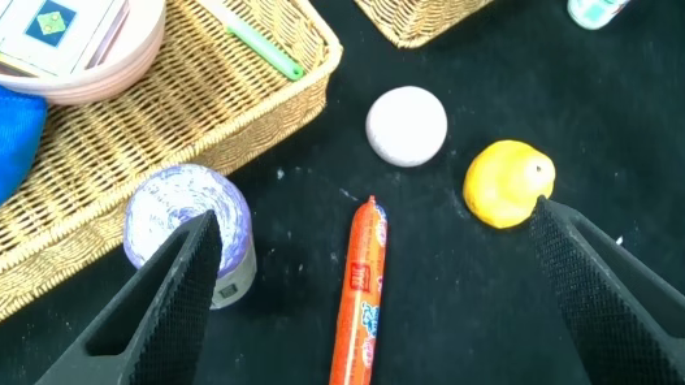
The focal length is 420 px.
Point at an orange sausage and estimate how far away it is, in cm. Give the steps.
Position in the image: (360, 312)
Endpoints: (338, 314), (378, 319)
Size in pixels = sqrt((378 - 338)^2 + (319 - 314)^2) = 40 px
Physical size ≈ 2.9 cm
Depth = focal length * physical size / size in pixels = 420 * 2.9 / 40 = 30.4 cm
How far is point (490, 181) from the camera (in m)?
0.336
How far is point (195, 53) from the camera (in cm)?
35.6
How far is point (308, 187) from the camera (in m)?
0.351
